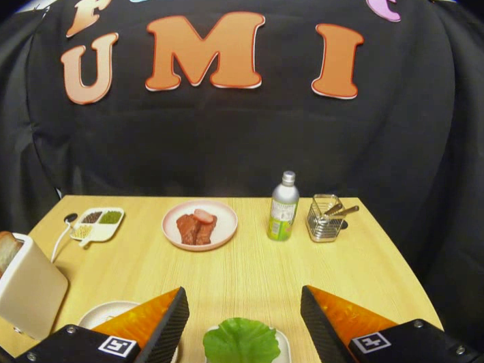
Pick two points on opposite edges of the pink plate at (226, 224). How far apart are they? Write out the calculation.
Actual size ≈ 21.5 cm
Opposite edges: (162, 225), (236, 225)
Size in the image = 236 - 162 = 74 px
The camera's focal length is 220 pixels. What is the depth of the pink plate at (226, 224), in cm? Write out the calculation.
Depth = focal length · actual size / size in the image = 220 · 21.5 / 74 = 63.9 cm
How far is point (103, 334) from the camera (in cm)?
6.6
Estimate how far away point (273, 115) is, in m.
0.681
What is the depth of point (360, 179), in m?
0.801
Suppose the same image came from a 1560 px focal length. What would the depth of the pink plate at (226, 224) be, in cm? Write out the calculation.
Depth = focal length · actual size / size in the image = 1560 · 21.5 / 74 = 453.2 cm
